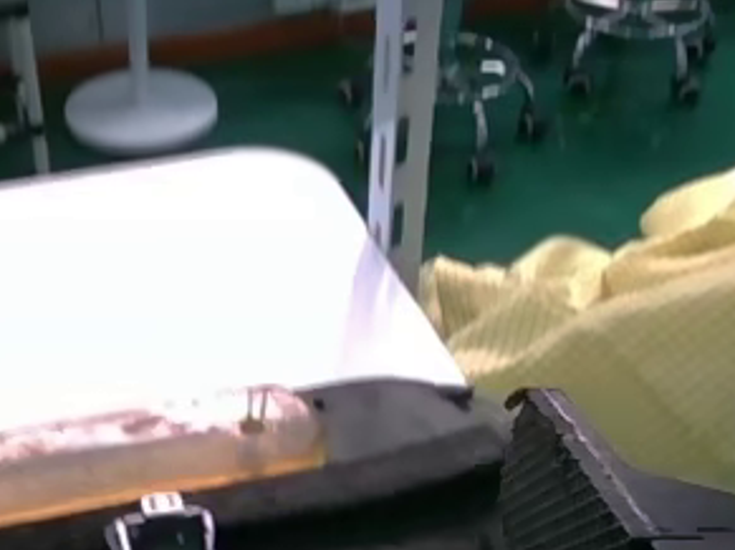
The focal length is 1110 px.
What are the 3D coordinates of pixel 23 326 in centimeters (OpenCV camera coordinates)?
(-15.6, 2.3, 48.5)

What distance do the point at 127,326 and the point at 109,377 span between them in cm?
3.8

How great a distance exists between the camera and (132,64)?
229.0 cm

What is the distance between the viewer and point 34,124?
6.745 feet

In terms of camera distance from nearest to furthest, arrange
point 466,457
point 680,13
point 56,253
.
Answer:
1. point 466,457
2. point 56,253
3. point 680,13

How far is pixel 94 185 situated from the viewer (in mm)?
590

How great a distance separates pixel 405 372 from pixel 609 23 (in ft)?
7.099

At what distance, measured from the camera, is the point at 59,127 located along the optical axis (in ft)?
7.554

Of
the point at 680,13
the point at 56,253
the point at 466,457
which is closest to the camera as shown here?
the point at 466,457

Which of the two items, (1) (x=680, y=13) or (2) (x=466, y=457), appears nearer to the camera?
(2) (x=466, y=457)

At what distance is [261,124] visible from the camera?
237.9cm

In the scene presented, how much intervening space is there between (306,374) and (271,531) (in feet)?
0.358

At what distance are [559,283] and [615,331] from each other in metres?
0.119

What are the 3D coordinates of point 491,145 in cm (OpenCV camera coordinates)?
(23.0, -25.9, 237.3)

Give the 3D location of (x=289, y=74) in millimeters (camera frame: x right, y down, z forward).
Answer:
(-189, -455, 2571)

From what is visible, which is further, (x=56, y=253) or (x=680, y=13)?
(x=680, y=13)

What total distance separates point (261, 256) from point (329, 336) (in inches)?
2.79

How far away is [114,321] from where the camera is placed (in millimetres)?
493

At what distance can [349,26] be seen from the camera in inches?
105.01

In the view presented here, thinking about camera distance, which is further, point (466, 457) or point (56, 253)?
point (56, 253)

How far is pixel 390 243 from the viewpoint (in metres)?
0.603

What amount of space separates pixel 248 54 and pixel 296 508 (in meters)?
2.347

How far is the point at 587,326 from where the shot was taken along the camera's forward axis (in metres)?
0.500
